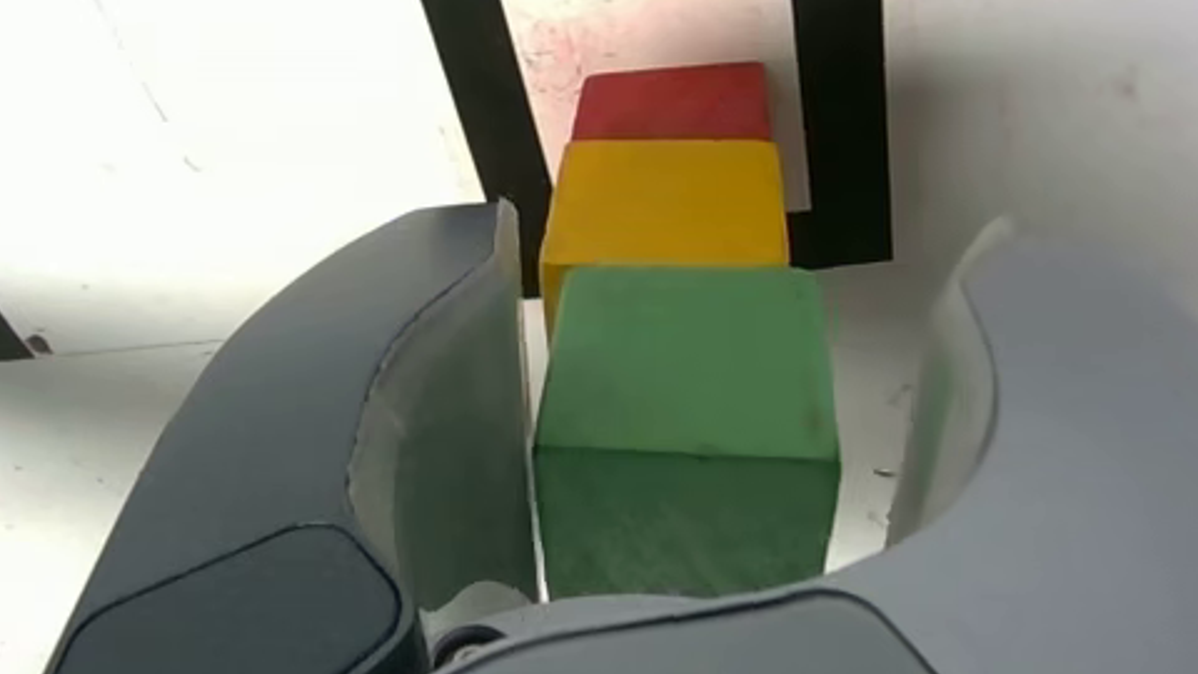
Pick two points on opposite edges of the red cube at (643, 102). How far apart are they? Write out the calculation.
Actual size ≈ 4.1 cm
Opposite edges: (577, 102), (767, 102)
Apparent size = 767 − 577 = 190 px
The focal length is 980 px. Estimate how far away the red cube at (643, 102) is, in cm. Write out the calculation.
Depth = focal length × actual size / apparent size = 980 × 4.1 / 190 = 21.1 cm
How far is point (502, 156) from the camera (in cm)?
24.2
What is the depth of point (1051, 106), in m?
0.210
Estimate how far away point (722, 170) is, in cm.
17.5
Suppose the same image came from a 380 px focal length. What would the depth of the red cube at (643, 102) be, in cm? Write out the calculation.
Depth = focal length × actual size / apparent size = 380 × 4.1 / 190 = 8.2 cm
